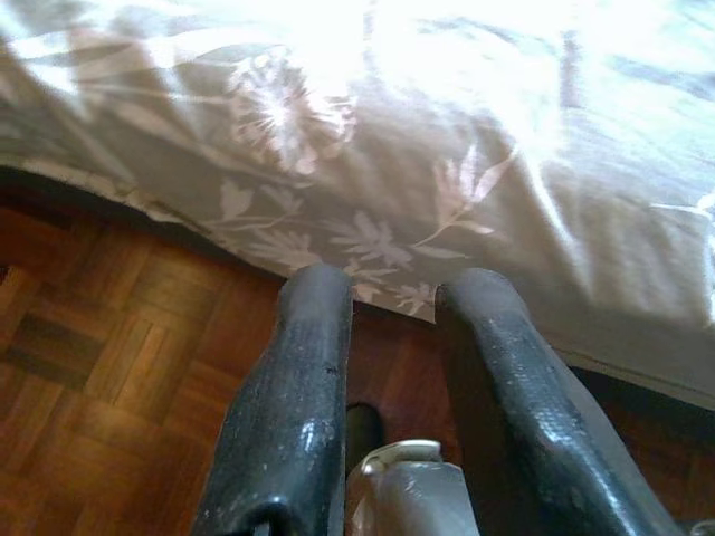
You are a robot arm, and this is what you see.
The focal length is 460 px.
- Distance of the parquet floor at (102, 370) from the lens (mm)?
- Maybe 663 millimetres.
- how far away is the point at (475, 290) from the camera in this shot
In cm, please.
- The depth is 8.7 centimetres.
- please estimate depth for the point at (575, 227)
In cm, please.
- 28.8 centimetres or so.
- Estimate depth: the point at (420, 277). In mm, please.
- About 377 millimetres.
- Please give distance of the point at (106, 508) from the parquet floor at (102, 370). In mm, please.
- I get 191 millimetres.
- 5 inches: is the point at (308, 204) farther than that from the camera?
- Yes.
